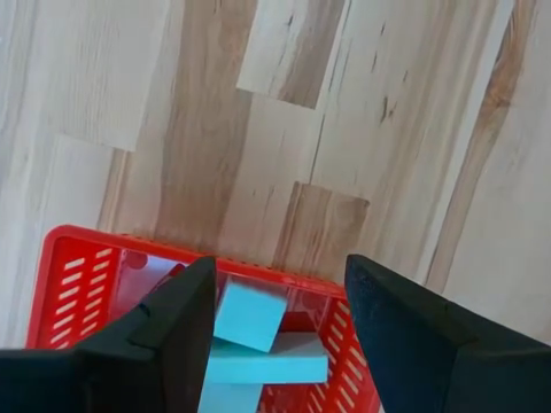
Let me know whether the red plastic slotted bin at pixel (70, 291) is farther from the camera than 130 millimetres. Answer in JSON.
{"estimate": true}
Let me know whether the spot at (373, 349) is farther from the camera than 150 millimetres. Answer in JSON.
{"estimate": false}
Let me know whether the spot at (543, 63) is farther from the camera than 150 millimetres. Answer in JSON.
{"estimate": true}
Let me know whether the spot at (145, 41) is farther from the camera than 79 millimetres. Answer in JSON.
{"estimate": true}
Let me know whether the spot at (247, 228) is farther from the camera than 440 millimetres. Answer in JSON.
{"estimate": false}
